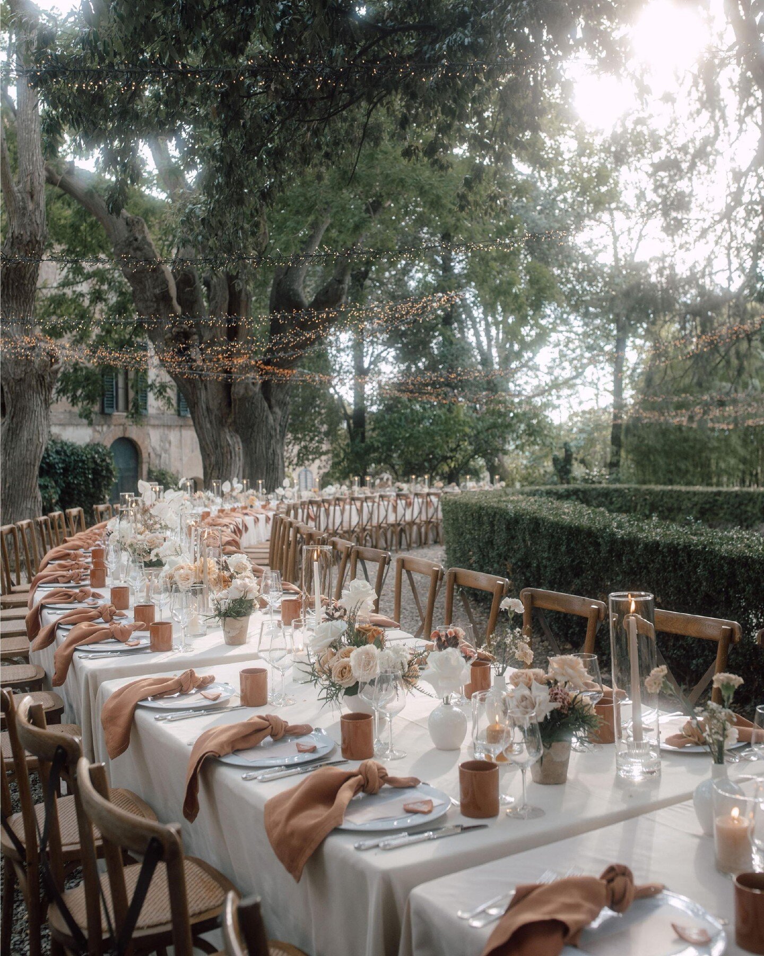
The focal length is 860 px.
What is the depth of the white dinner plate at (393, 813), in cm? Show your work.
Edge pixels: (346, 810), (450, 804)
True size ≈ 23.4 cm
Apparent size = √((450 - 346)² + (810 - 804)²) = 104 px
Distance from the camera = focal length · true size / apparent size = 860 · 23.4 / 104 = 193.5 cm
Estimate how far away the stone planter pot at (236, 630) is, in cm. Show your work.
Edge pixels: (236, 617), (236, 645)
True size ≈ 12.0 cm
Apparent size = 645 - 617 = 28 px
Distance from the camera = focal length · true size / apparent size = 860 · 12.0 / 28 = 368.6 cm
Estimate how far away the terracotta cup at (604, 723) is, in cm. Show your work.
Edge pixels: (602, 699), (601, 743)
True size ≈ 12.4 cm
Apparent size = √((602 - 601)² + (743 - 699)²) = 44 px
Distance from the camera = focal length · true size / apparent size = 860 · 12.4 / 44 = 242.4 cm
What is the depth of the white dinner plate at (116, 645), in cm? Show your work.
Edge pixels: (75, 650), (150, 643)
True size ≈ 32.1 cm
Apparent size = √((150 - 75)² + (650 - 643)²) = 75 px
Distance from the camera = focal length · true size / apparent size = 860 · 32.1 / 75 = 368.1 cm
